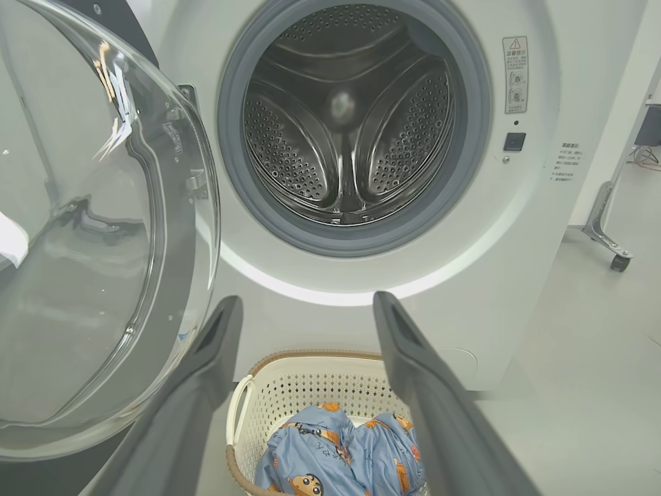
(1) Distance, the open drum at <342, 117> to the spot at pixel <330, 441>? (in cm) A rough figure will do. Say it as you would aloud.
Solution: fifty-nine centimetres
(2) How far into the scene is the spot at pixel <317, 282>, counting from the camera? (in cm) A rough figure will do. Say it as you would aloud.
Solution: fifty-three centimetres
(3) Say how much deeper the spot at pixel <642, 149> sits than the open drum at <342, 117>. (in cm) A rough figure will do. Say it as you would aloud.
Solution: one hundred eighty-seven centimetres
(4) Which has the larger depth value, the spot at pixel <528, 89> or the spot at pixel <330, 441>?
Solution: the spot at pixel <330, 441>
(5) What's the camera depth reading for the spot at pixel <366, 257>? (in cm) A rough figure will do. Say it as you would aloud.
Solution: fifty-one centimetres
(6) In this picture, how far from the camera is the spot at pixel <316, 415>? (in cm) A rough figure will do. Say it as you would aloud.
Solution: fifty-two centimetres
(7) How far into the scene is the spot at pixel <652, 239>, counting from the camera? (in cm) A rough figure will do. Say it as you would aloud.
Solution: one hundred thirty centimetres
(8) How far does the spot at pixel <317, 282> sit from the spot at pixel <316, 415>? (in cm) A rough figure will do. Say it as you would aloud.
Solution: twenty-one centimetres
